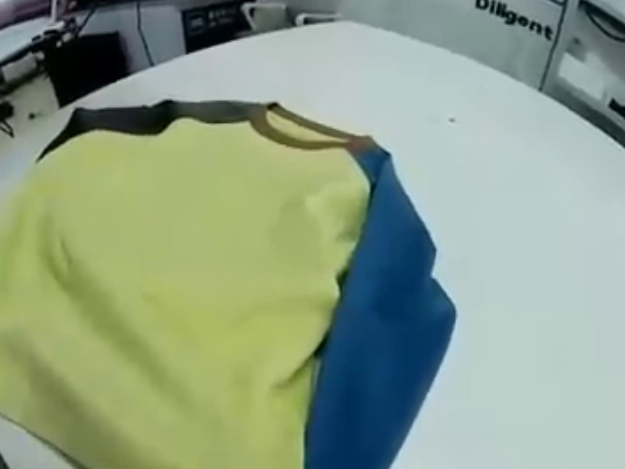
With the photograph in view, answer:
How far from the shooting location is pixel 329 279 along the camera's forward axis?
0.22m

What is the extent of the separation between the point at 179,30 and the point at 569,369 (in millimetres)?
2250

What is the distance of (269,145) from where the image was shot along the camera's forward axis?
1.196 ft

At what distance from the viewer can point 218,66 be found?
572 mm

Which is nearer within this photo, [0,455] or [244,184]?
[0,455]

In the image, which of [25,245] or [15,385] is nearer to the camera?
[15,385]

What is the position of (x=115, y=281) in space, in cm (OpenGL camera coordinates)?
(-11.3, -2.3, -19.2)

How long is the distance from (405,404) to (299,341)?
0.07 metres

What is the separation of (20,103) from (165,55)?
1.99 metres

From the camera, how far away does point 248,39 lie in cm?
73.2

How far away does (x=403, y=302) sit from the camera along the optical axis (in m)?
0.22

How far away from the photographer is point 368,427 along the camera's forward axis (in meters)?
0.16

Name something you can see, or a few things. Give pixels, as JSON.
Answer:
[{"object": "round white table", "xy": [583, 327]}]

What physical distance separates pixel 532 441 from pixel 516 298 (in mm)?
113

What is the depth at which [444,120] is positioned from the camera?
1.590ft

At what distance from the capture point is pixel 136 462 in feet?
0.37

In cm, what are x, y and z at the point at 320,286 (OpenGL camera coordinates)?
(0.5, -3.1, -21.9)

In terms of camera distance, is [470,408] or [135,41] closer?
[470,408]
